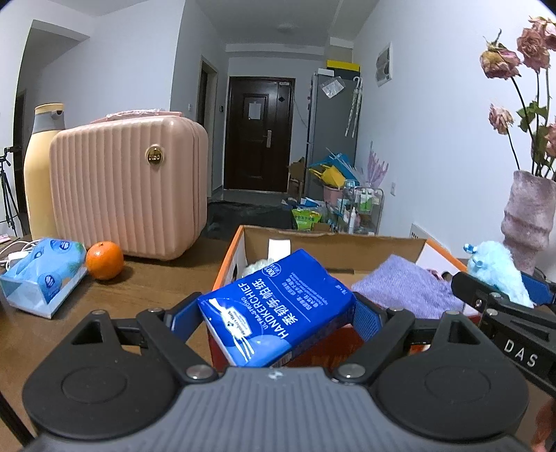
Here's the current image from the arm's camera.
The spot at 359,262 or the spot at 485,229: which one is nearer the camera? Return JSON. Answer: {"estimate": "spot at 359,262"}
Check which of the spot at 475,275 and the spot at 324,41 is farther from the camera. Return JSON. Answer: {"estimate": "spot at 324,41"}
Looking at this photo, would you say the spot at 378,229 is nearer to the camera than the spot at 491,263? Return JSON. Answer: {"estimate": false}
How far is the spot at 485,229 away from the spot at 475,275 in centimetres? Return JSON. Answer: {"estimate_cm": 90.9}
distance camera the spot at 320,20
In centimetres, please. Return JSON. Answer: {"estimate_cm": 259.9}
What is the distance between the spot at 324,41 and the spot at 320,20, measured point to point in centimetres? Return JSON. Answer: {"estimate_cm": 82.2}
